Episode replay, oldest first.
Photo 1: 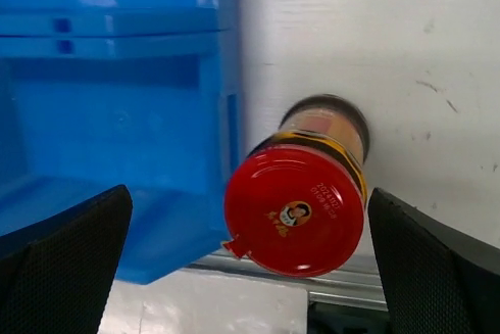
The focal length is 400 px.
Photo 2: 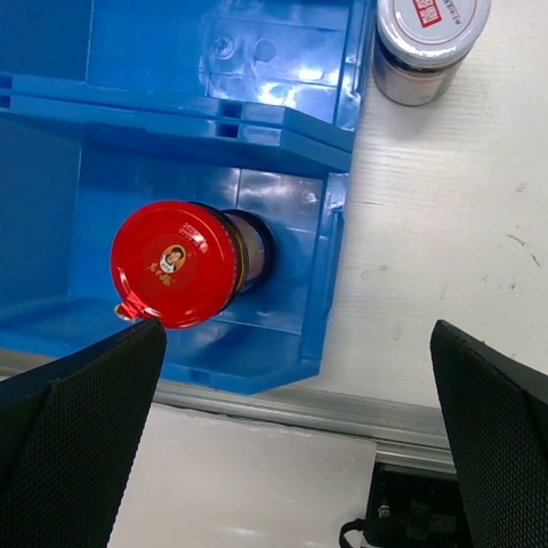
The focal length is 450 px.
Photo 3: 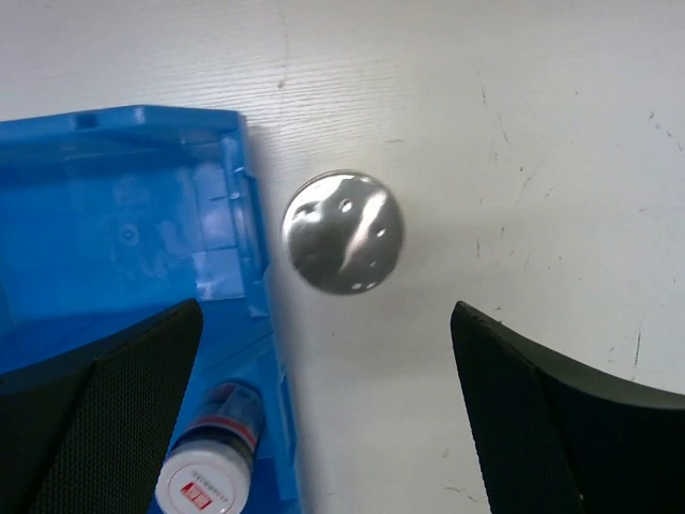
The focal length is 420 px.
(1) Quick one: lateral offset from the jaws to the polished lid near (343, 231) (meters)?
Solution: 0.005 m right.
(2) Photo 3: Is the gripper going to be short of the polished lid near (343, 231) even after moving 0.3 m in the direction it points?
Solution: No.
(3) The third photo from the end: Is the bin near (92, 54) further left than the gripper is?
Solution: Yes.
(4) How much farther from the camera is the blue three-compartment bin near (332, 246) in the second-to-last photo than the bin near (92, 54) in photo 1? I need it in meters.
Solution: 0.096 m.
